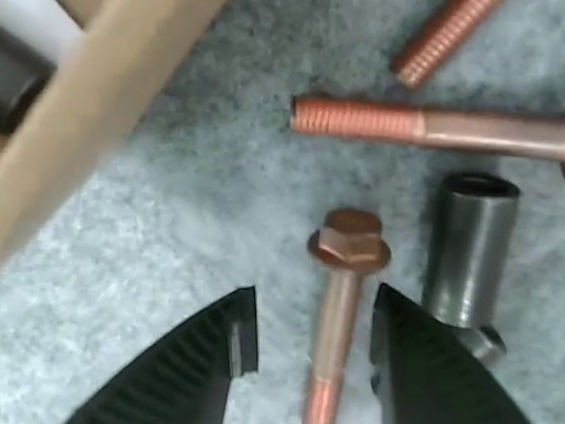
Is it the case that the spot at x=143, y=5 lies farther from the camera than the straddled bolt at x=338, y=320? Write 1 for yes and 0 for no.
=> 0
Estimate the distance that separates the grey carpet at x=206, y=223 and the spot at x=183, y=296. Report lengths in inches. A rough figure will do.
=> 1 inch.
From the camera's point of view, is the spot at x=355, y=414 or the grey carpet at x=206, y=223 farther away?
=> The spot at x=355, y=414.
